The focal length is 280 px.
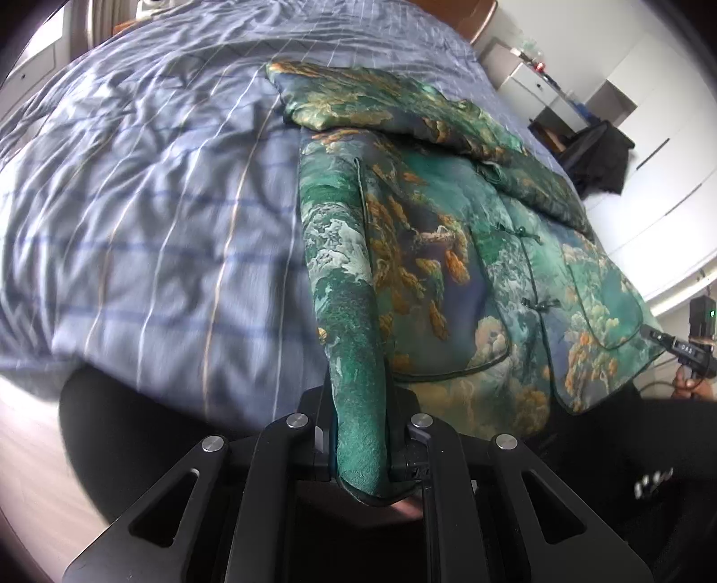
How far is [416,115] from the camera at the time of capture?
0.256 meters

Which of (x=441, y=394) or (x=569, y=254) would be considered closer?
(x=441, y=394)

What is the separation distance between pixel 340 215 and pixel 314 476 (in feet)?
0.388

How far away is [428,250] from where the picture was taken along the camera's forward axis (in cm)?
18.9

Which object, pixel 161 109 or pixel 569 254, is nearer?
pixel 161 109

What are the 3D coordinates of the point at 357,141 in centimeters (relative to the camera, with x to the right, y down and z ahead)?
(-0.1, -13.0, 20.4)

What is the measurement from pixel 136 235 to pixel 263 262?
102 mm

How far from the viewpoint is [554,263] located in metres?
0.271

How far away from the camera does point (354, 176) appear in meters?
0.173

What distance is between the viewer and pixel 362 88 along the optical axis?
0.834ft

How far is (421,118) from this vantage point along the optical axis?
0.255 metres

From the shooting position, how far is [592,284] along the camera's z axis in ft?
0.936

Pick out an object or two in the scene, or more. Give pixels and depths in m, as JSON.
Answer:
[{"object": "green jacket", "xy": [448, 250], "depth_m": 0.197}, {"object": "blue checked cover", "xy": [148, 215], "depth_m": 0.157}]

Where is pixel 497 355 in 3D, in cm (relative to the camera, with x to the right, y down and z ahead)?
(9.6, 3.9, 17.4)

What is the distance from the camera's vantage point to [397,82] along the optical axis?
31.3 centimetres

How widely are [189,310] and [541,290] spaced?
0.296 meters

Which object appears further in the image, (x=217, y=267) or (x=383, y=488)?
(x=217, y=267)

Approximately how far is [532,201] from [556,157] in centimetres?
190.8
